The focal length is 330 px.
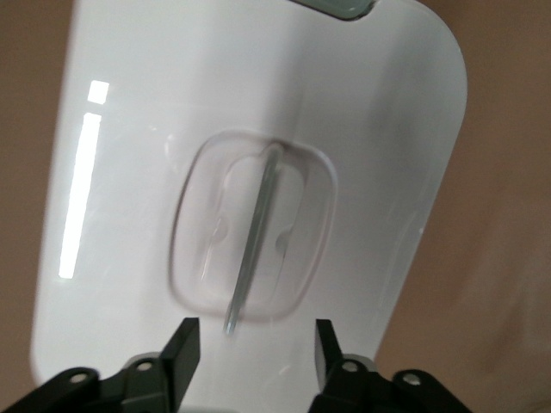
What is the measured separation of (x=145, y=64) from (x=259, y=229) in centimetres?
14.3

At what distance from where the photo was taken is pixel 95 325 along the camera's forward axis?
0.26m

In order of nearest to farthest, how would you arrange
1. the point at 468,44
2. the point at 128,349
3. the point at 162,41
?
the point at 162,41
the point at 128,349
the point at 468,44

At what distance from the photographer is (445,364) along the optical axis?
1.383ft

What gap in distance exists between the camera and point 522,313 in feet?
1.40

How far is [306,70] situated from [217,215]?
4.98 inches

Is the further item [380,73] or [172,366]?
[380,73]

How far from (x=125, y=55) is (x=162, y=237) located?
129 mm

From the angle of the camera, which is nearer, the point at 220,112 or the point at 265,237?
the point at 220,112

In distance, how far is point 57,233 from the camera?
245 mm

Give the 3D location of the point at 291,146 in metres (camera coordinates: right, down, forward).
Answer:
(0.010, -0.049, 0.256)

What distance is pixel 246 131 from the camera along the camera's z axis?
0.24 meters

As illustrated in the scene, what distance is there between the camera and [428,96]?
0.853 feet

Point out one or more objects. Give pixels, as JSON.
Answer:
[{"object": "clear recessed handle", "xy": [252, 231]}]

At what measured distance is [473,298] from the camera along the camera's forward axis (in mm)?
406

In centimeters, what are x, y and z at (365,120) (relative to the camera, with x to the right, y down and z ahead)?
(6.6, -6.9, 25.3)

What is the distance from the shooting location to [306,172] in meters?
0.27

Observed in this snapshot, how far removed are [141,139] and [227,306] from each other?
15.1 centimetres
